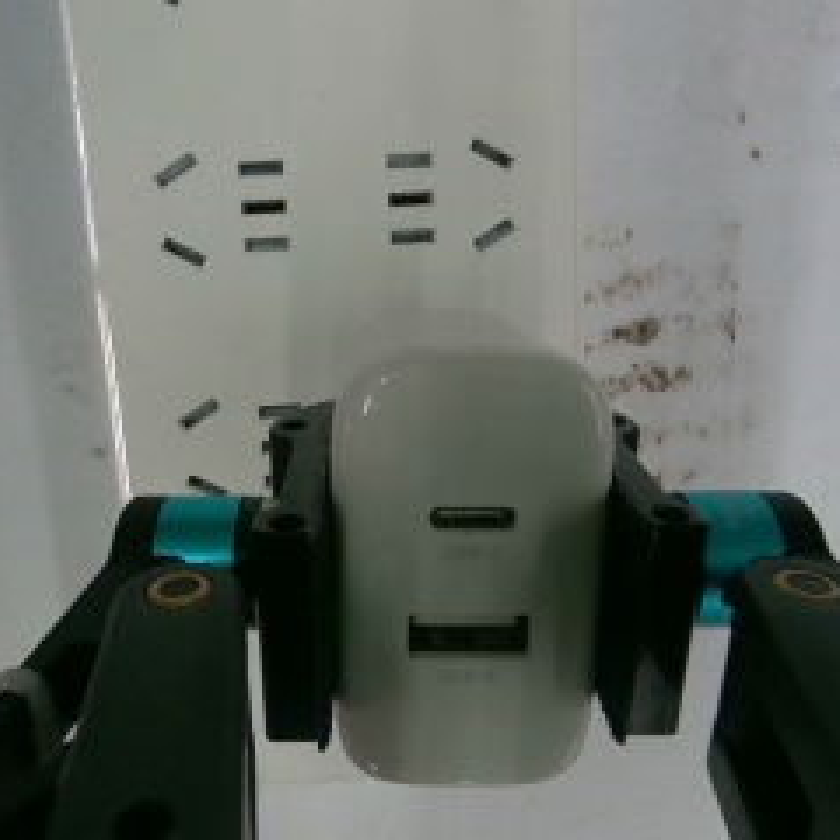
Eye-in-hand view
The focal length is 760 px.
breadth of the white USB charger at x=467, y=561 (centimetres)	2.9
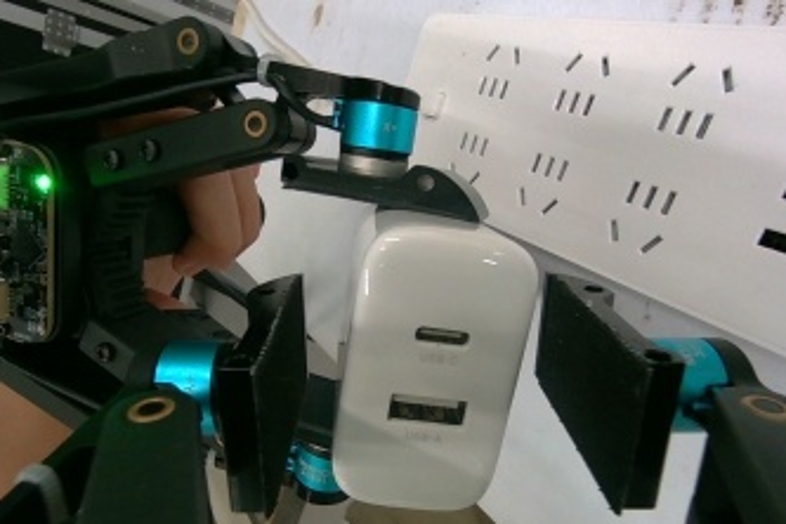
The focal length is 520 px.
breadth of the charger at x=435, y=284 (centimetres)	2.2
